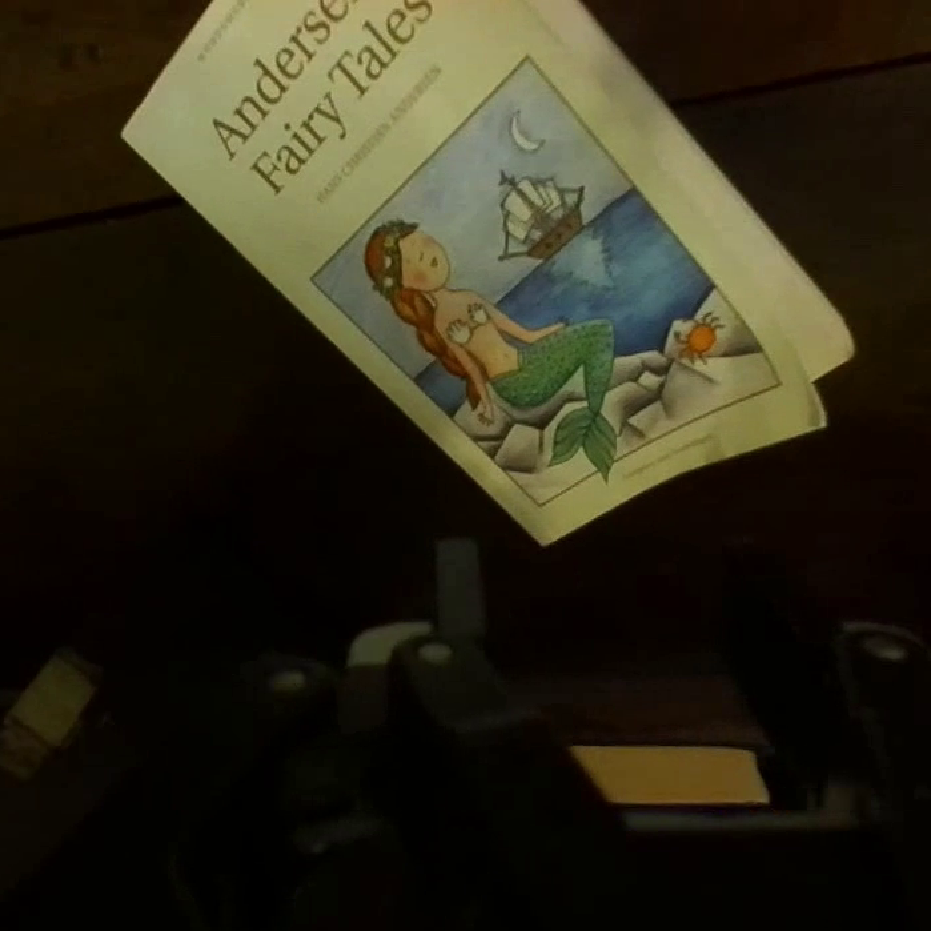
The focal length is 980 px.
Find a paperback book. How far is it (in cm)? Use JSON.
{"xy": [492, 280], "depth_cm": 30.8}
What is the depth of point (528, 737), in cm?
10.0
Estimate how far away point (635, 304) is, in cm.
29.8
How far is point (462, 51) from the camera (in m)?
0.277
